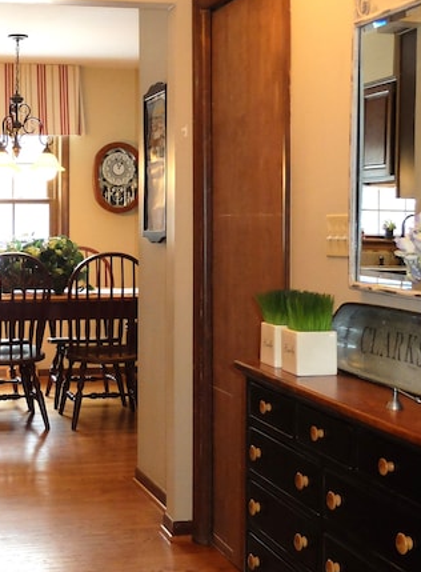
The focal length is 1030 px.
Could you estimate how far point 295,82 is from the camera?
3306 millimetres

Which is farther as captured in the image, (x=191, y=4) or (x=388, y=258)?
(x=191, y=4)

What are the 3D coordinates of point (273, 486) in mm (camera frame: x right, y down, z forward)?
(164, 522, 2721)

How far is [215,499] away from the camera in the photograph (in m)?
4.26

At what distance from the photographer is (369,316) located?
274cm

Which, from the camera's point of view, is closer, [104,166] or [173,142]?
[173,142]

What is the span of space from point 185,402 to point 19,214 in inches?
185

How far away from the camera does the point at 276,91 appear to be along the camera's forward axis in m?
3.55

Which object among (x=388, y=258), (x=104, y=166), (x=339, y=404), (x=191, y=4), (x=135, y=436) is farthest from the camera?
(x=104, y=166)

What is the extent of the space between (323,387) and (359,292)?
0.48m

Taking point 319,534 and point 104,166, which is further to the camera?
point 104,166

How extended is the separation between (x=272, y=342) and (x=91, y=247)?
6.11 m

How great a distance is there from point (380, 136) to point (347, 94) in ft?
0.91

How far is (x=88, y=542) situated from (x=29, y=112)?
5.02 meters

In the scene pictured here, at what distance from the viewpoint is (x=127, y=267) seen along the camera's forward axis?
8.97 metres

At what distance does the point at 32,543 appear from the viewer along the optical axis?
4.18 m

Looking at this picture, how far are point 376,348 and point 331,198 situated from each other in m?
0.59

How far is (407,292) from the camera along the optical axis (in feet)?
8.49

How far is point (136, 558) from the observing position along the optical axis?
159 inches

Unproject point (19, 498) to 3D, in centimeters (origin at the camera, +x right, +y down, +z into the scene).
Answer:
(-90, 100, 485)

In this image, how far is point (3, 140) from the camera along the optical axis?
26.6 feet

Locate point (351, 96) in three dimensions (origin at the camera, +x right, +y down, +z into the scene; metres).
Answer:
(0.40, -0.53, 2.90)

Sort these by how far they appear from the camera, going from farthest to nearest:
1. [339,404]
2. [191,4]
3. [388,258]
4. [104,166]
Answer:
[104,166] > [191,4] > [388,258] > [339,404]
